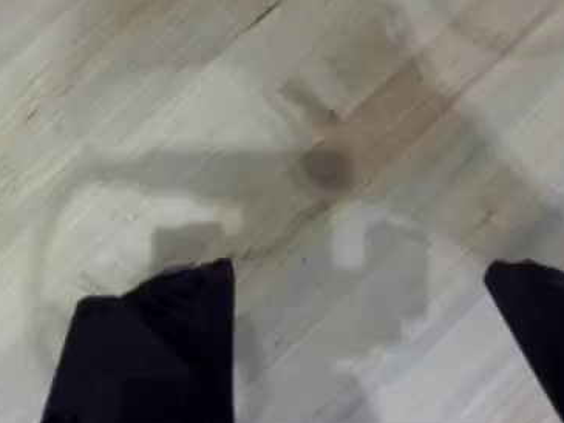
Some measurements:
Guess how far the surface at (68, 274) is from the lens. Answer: The distance between the camera and the surface at (68, 274) comes out to 0.371 meters.
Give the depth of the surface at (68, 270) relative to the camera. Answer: In camera coordinates, the surface at (68, 270) has a depth of 0.371 meters.
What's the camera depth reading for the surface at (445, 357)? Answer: The estimated depth of the surface at (445, 357) from the camera is 0.403 meters.
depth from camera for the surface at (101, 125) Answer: In camera coordinates, the surface at (101, 125) has a depth of 0.378 meters.
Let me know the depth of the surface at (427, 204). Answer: The estimated depth of the surface at (427, 204) from the camera is 0.406 meters.
